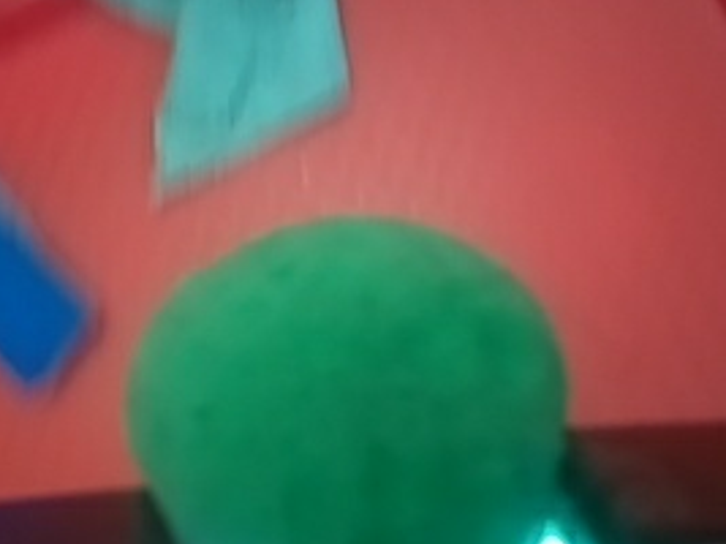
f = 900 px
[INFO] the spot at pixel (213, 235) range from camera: 29.7 cm
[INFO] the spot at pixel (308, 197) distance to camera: 29.8 cm
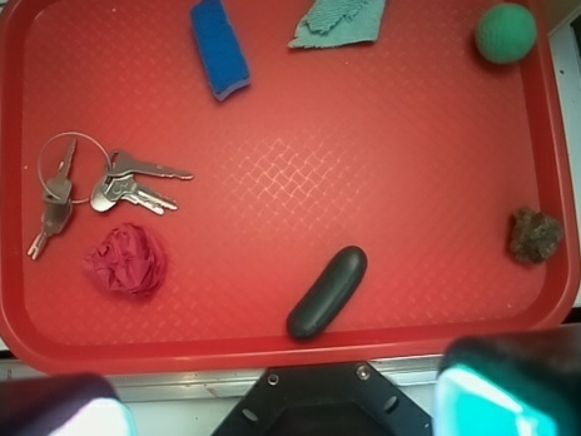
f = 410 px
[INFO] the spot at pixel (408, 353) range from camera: 29.4 cm
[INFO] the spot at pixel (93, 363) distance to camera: 29.0 cm
